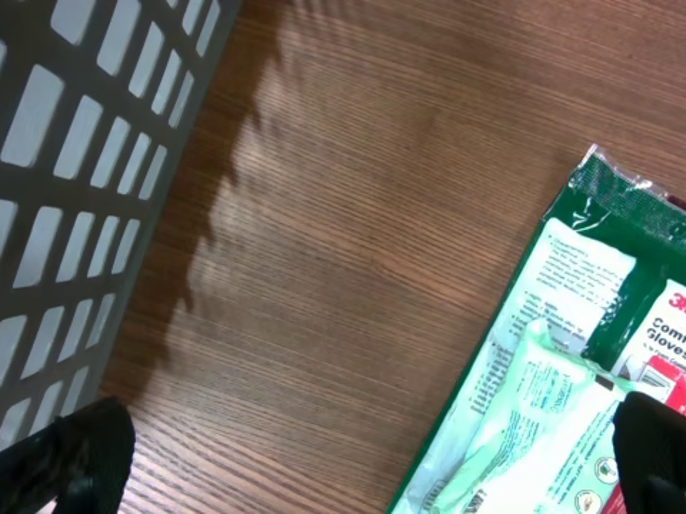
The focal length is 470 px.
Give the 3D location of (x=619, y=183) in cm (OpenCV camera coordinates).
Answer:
(15.7, -4.2, 25.1)

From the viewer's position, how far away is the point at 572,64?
0.261 metres

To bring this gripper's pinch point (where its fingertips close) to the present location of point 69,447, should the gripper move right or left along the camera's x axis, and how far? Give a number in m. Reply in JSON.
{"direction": "left", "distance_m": 0.049}

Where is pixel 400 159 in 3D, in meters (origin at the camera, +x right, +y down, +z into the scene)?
(0.034, -0.056, 0.266)

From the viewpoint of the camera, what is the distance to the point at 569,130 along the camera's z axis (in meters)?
0.260

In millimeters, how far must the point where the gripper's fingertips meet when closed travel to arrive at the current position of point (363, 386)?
174

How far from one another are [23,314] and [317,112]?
17.7 cm

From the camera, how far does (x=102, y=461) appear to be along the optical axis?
0.083 metres

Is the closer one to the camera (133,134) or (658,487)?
(658,487)

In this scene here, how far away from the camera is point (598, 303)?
0.244 meters

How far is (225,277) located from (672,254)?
0.251m

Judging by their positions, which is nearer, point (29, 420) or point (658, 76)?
point (29, 420)

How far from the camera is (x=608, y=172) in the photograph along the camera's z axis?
253 millimetres

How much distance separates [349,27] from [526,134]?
12.0 centimetres

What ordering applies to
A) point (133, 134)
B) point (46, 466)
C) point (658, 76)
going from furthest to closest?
point (658, 76) > point (133, 134) > point (46, 466)

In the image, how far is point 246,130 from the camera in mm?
272

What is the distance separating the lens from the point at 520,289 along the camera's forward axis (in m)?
0.250

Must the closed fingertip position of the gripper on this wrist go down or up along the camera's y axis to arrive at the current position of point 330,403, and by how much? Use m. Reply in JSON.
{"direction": "down", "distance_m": 0.050}

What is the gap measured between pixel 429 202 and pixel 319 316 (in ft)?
0.298

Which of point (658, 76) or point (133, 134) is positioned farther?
point (658, 76)

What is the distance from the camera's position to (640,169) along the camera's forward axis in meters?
0.257

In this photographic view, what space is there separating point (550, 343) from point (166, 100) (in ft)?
0.709

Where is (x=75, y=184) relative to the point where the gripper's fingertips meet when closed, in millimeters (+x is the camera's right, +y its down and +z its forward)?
(-95, -58, 66)

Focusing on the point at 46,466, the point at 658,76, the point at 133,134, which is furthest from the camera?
the point at 658,76

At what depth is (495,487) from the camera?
22.8cm

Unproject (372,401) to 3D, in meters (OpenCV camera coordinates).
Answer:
(0.017, 0.083, 0.264)

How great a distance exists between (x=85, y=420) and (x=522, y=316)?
21.9 centimetres
